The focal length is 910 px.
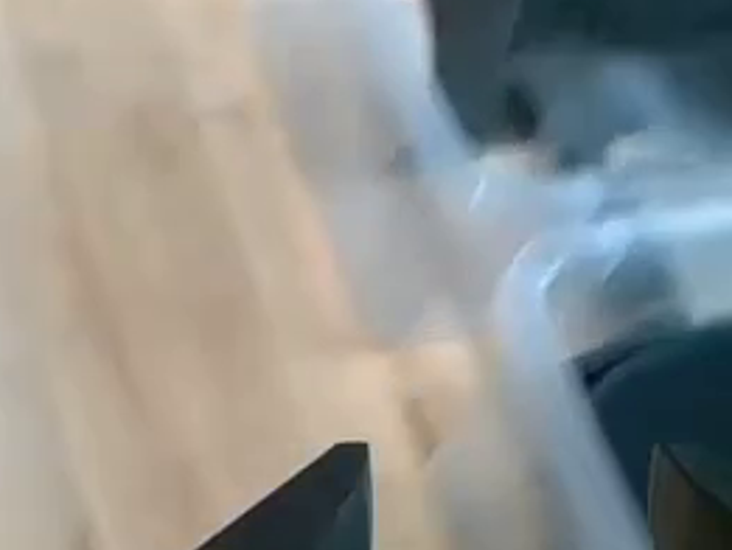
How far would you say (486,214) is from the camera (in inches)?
10.79

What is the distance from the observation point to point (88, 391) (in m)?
0.366

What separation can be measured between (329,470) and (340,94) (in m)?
0.402

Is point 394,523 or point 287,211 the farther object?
point 287,211

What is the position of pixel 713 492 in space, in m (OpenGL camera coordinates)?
(0.034, -0.021, -0.085)

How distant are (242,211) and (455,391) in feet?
0.422

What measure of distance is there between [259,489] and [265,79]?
21.4 cm

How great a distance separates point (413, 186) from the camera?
464mm

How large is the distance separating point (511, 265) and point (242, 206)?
0.193 metres

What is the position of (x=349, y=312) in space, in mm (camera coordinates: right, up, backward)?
(-7, -18, -417)

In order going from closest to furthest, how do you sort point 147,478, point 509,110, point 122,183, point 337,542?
point 337,542, point 509,110, point 147,478, point 122,183

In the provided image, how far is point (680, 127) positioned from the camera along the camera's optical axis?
29.8 cm

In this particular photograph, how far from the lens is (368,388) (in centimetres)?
40.0

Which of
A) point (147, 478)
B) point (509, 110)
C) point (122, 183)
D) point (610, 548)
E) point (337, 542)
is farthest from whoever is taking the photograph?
point (122, 183)

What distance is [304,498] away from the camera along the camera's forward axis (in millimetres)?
88

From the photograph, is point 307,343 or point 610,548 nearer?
point 610,548

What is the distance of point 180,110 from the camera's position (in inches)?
17.68

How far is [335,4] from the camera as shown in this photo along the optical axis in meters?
0.517

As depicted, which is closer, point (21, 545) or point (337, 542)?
point (337, 542)

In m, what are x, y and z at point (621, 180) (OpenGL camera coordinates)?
(0.083, 0.030, -0.291)

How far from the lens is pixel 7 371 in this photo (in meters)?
0.362

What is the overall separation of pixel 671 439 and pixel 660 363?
31mm

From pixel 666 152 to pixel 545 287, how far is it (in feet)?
0.236
